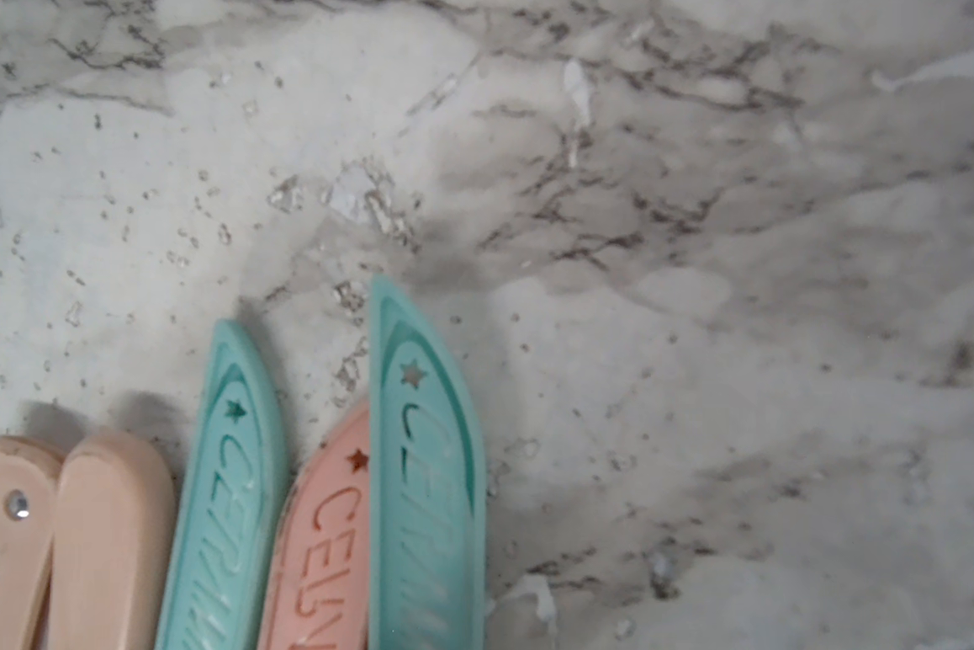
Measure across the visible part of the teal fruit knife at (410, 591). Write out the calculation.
Actual span ≈ 1.8 cm
Edge pixels: (370, 591), (485, 592)
Span in the image = √((485 - 370)² + (592 - 591)²) = 115 px
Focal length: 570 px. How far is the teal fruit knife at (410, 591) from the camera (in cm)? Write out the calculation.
Depth = focal length × actual span / span in the image = 570 × 1.8 / 115 = 8.9 cm
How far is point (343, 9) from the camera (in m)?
0.103
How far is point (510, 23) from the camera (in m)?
0.097
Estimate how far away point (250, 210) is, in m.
0.109
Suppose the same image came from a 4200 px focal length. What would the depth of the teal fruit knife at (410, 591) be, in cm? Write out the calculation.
Depth = focal length × actual span / span in the image = 4200 × 1.8 / 115 = 65.7 cm
